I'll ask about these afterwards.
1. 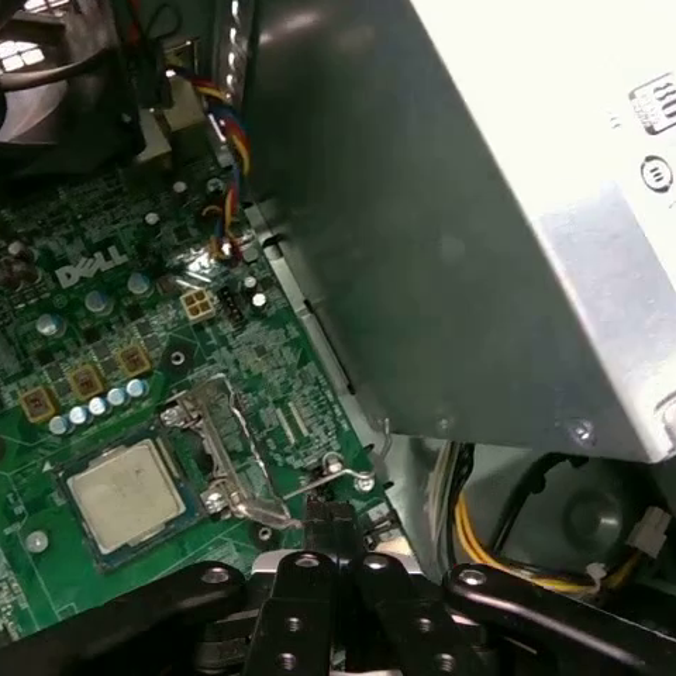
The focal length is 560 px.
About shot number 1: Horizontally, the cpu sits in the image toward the left.
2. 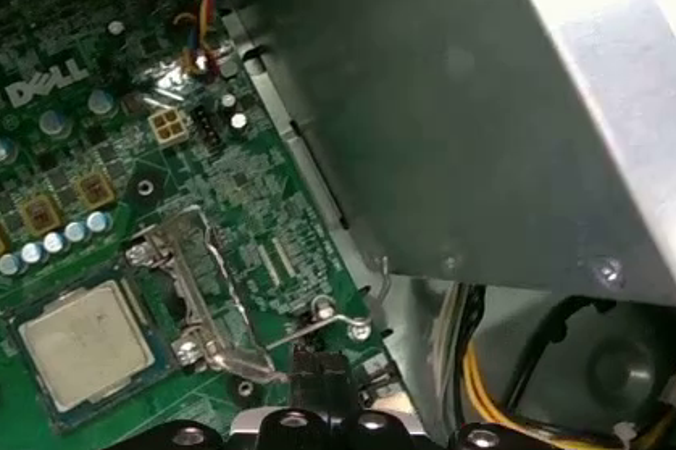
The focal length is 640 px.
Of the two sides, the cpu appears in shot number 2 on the left.
